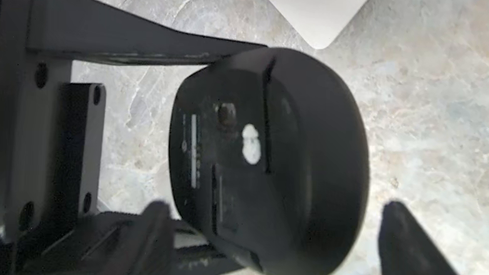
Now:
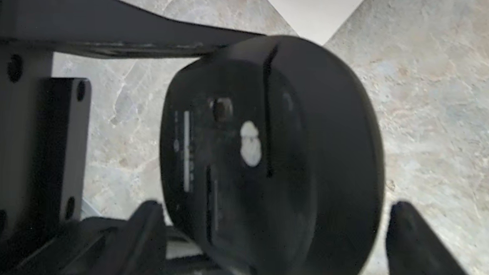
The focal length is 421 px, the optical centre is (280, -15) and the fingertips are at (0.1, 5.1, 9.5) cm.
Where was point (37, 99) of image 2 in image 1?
[58, 102]
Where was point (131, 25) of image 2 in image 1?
[144, 36]
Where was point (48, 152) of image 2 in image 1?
[64, 145]
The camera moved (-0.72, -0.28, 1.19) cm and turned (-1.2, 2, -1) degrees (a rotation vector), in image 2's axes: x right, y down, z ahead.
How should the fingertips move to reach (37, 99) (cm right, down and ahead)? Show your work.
Match in image 1: (58, 102)
Lens distortion: small
With the camera's turn undone = (58, 102) rotated by (1.2, -2, 1) degrees = (38, 91)
Parallax in y = 91 - 99 = -8 px, too small to triangulate
Depth ≈ 14.1 cm
Right of the camera ≈ -8.1 cm
Down from the camera ≈ 3.5 cm
From the fingertips = (right, down, depth) - fingertips = (-8.1, 3.5, 14.1) - (0.1, 5.1, 9.5) = (-8.2, -1.6, 4.6) cm
Would closing now pinch that exact spot? no
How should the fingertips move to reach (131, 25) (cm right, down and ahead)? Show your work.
Match in image 1: (144, 36)
Lens distortion: small
With the camera's turn undone = (144, 36) rotated by (1.2, -2, 1) degrees = (127, 25)
Parallax in x = 127 - 131 = -4 px, too small to triangulate
Depth ≈ 12.7 cm
Right of the camera = (x - centre x) * depth / focal length = (131 - 280) * 12.7 / 421 = -4.5 cm
Down from the camera = (y - centre y) * depth / focal length = (25 - (-15)) * 12.7 / 421 = 1.2 cm
From the fingertips = (right, down, depth) - fingertips = (-4.5, 1.2, 12.7) - (0.1, 5.1, 9.5) = (-4.6, -3.9, 3.2) cm
Would closing now pinch that exact spot? no
